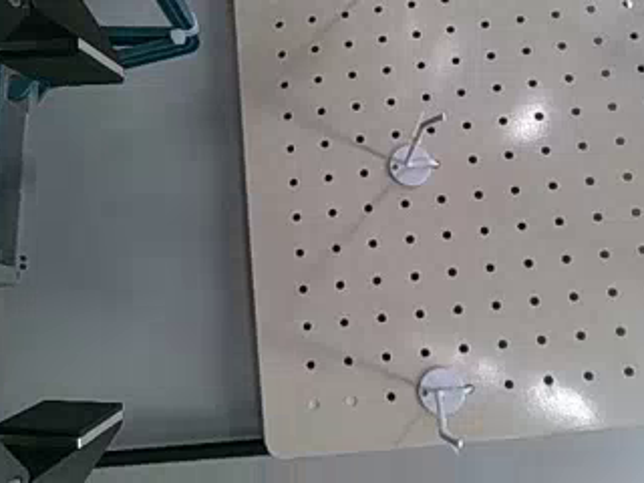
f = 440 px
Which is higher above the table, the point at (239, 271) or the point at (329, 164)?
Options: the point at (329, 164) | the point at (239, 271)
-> the point at (329, 164)
